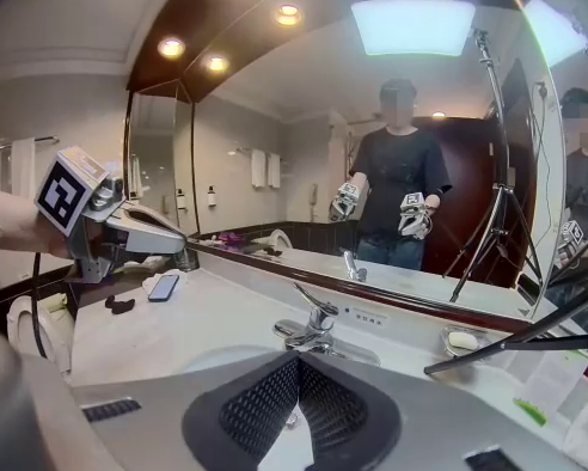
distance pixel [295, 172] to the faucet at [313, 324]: 77.4 inches
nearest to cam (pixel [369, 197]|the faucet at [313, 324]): The faucet at [313, 324]
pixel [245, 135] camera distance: 65.5 inches
